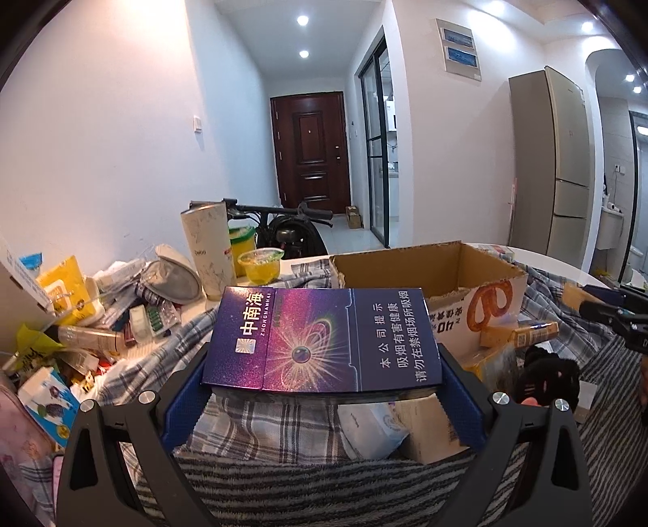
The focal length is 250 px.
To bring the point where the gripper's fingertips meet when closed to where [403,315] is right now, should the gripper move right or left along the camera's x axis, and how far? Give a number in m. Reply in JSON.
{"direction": "right", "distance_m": 0.035}

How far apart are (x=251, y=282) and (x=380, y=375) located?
0.433m

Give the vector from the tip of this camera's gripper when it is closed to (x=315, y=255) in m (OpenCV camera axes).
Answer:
(-0.044, -0.129, 1.151)

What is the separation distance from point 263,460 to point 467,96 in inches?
80.70

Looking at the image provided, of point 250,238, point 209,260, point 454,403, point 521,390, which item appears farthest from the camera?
point 250,238

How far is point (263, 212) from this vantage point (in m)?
0.795

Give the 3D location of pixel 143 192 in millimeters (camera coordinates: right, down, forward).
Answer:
(-657, -296, 699)

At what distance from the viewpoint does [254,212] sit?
76.9 cm

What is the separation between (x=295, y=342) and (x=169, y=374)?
0.250 metres

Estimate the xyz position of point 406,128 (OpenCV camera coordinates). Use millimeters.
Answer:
(559, -985, 1414)

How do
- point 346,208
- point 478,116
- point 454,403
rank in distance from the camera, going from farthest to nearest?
point 346,208 > point 478,116 > point 454,403

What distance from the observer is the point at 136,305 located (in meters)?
0.380

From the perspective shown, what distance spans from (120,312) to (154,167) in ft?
2.329

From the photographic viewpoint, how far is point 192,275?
0.416m

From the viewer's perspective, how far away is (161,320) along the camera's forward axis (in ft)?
1.142

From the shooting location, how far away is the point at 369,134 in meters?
2.779

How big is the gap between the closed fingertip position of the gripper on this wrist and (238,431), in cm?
14.1

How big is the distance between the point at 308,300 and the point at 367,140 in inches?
129.19

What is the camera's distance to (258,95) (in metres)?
2.515

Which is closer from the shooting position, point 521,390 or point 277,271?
point 521,390

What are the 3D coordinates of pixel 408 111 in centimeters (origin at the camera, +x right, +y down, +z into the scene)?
(55.5, -106.0, 130.6)

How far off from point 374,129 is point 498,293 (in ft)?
9.451

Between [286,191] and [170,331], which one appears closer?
[170,331]

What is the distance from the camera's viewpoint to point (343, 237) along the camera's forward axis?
3.216m

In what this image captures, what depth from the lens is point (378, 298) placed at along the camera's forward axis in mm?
110

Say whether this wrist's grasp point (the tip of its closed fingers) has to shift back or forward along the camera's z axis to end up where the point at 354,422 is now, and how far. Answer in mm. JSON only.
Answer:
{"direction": "forward", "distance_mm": 41}

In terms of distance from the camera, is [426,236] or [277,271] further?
[426,236]
